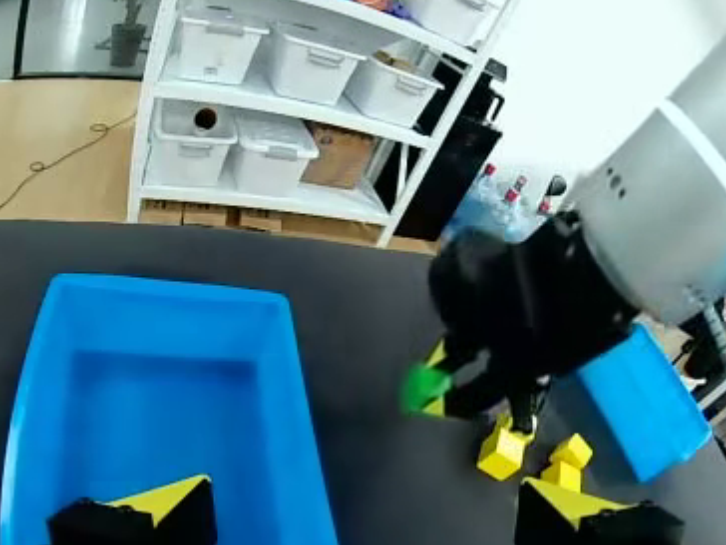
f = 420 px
Which is at less depth: the spot at column 513, row 274 or the yellow cubes @ column 509, row 448?
spot at column 513, row 274
Say how far the yellow cubes @ column 509, row 448 is from the spot at column 242, row 196. Measure in inches. Leave out the unit.
55.6
How far away does the spot at column 80, row 208 sit from the point where this was shot? Measure in inches. Leave out the unit.
53.0
